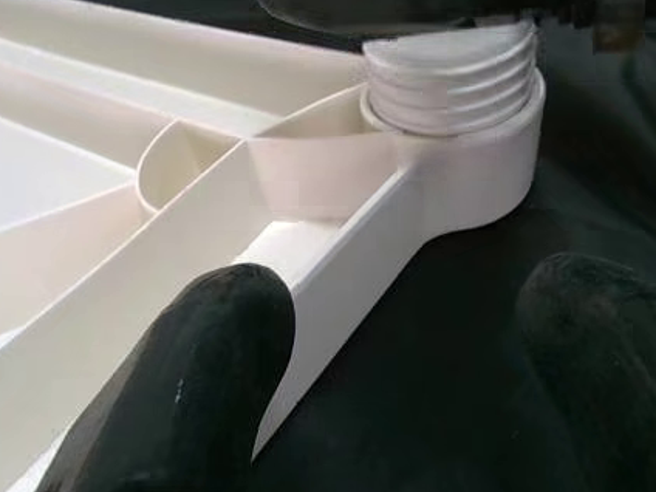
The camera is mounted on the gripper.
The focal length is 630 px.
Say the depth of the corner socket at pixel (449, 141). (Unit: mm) 177
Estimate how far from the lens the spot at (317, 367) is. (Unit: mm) 167
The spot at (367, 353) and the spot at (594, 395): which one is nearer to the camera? spot at (594, 395)
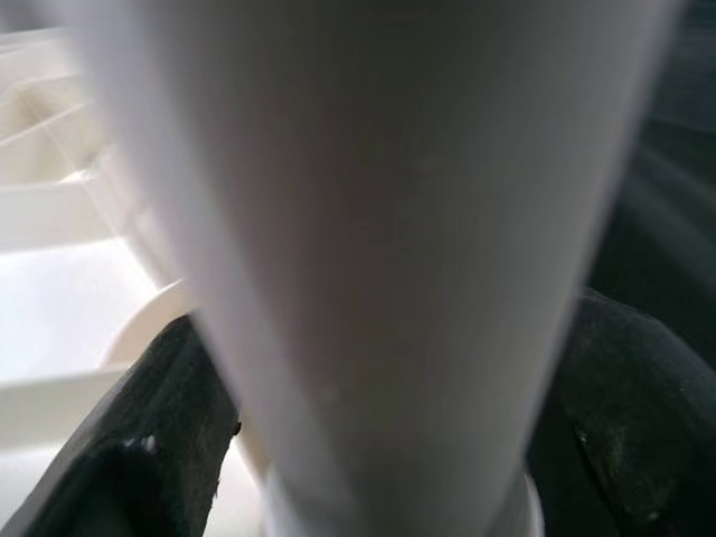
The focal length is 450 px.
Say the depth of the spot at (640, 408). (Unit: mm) 63
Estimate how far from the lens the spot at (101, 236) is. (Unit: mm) 232
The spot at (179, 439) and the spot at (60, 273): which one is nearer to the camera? spot at (179, 439)
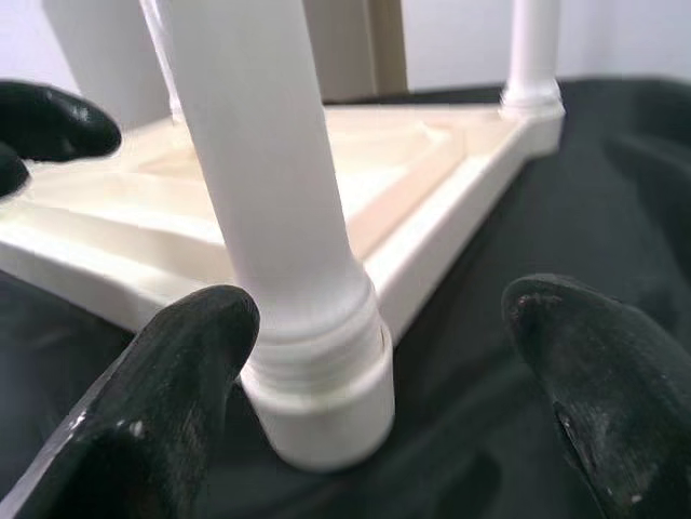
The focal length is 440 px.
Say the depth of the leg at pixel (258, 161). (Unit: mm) 104
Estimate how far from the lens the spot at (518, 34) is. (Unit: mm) 326
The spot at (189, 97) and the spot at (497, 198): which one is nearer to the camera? spot at (189, 97)
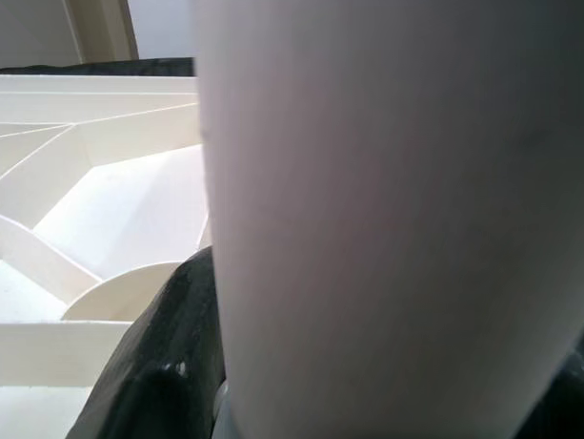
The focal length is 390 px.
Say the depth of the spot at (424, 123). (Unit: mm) 45
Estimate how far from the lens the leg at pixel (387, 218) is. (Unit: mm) 50
